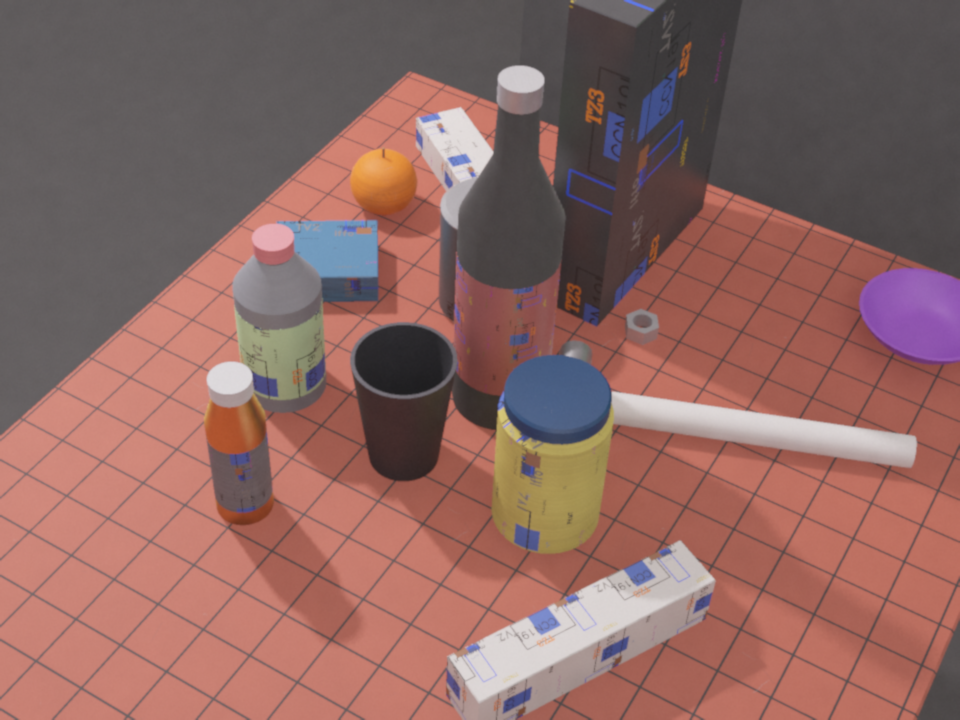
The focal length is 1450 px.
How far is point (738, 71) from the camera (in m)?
1.582
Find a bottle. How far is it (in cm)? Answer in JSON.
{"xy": [238, 446], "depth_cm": 99.6}
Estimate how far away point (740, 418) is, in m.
1.116
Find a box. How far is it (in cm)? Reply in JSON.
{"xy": [635, 137], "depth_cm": 110.0}
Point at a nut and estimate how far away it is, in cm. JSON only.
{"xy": [644, 321], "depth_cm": 121.5}
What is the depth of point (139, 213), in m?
2.333
